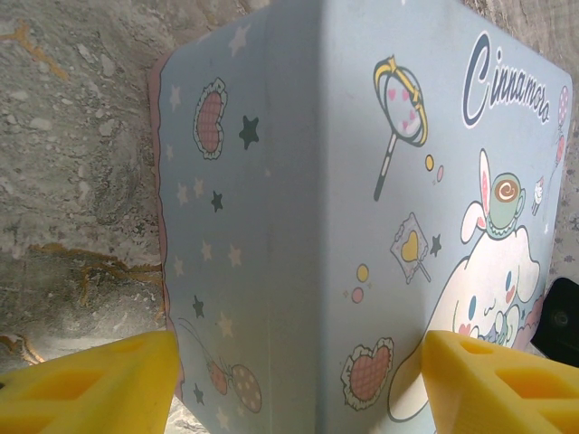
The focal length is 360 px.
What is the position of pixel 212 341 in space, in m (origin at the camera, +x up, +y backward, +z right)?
(-0.033, -0.094, -0.022)

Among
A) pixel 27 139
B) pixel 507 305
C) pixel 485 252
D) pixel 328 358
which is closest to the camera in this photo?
pixel 328 358

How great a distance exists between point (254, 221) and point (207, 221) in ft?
0.07

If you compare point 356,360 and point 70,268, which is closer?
point 356,360

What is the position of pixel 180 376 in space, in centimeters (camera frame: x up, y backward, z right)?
(-5.2, -11.6, -3.7)

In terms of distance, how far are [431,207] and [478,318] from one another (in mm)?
57

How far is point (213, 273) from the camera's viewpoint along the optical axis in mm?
88

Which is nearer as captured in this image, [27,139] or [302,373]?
[302,373]

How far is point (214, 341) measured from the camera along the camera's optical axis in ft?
0.30

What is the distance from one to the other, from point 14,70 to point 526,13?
40.5cm

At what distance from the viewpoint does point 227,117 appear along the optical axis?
0.07 meters

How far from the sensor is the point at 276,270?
0.225 feet

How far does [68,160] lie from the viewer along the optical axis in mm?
96

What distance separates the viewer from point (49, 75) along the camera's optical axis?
0.297 ft

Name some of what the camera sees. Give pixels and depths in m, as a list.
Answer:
- tin (298,226): 0.062 m

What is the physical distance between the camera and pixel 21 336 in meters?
0.09

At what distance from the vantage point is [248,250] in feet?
0.24

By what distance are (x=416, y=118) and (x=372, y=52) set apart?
0.73 inches
